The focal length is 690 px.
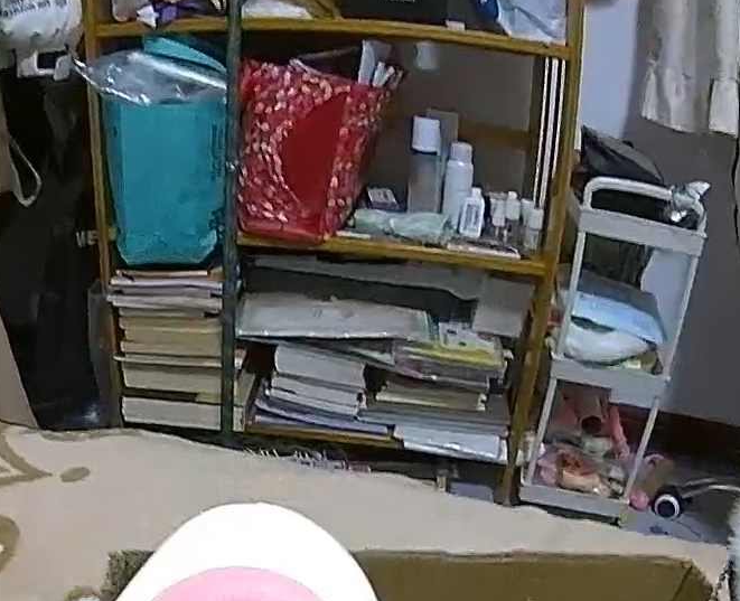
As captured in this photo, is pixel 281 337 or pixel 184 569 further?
pixel 281 337

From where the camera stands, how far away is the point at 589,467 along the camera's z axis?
115.5 centimetres

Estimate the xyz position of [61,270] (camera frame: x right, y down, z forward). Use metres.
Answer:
(-0.508, -0.065, 1.077)

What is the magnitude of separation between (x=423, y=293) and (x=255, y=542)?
3.403 ft

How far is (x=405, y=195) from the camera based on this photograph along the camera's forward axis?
113.4 centimetres

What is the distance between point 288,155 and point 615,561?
2.655 ft

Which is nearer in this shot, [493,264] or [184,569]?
[184,569]

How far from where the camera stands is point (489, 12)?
0.940 metres

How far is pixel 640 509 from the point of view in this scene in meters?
1.169

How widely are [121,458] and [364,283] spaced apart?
2.208ft

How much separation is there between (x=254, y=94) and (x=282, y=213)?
180 mm

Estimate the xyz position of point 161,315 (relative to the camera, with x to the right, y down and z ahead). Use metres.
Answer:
(-0.315, 0.018, 1.023)

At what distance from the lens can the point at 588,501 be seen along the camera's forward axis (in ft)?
3.647

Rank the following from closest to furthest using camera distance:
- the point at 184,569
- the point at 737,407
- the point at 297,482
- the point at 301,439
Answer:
the point at 184,569, the point at 297,482, the point at 301,439, the point at 737,407

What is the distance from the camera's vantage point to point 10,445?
492 millimetres

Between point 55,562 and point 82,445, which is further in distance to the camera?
point 82,445

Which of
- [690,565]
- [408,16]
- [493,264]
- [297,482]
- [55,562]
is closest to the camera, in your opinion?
[690,565]

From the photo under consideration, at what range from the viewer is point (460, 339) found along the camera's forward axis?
1116mm

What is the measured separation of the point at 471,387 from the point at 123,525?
78.5 cm

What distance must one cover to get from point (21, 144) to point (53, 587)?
885 mm

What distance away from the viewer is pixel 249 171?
98.1cm

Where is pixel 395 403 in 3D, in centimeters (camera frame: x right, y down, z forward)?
(4.3, 16.9, 114.2)

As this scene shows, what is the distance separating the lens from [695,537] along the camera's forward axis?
3.642 ft
